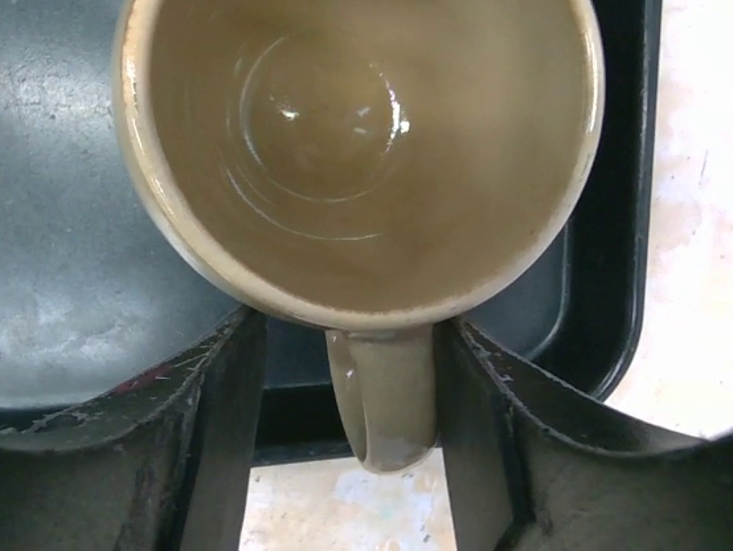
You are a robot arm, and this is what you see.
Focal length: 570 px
**Question:** How long is a straight line from the fingertips to the beige ceramic mug near x=360, y=57? (in cm)
**Answer:** 6.8 centimeters from the fingertips.

